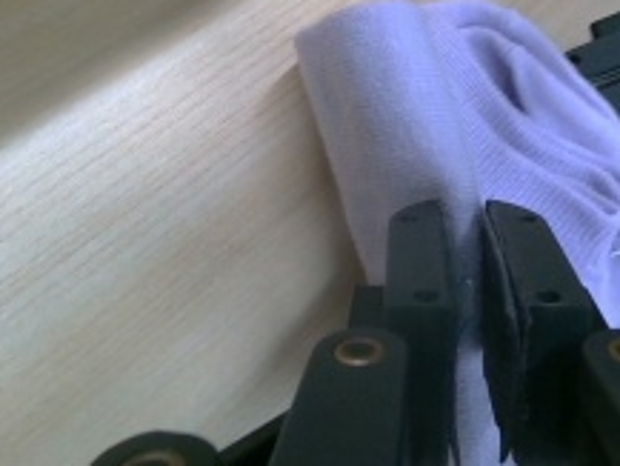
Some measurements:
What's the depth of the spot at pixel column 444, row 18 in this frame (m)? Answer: ~0.130 m
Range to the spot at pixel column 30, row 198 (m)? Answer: ~0.122 m
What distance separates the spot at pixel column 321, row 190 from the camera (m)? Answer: ~0.142 m
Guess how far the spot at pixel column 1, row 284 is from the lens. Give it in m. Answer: ~0.120 m
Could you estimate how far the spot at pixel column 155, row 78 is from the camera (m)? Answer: ~0.131 m
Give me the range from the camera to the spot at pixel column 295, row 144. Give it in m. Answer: ~0.141 m
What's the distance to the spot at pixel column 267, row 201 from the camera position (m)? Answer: ~0.138 m
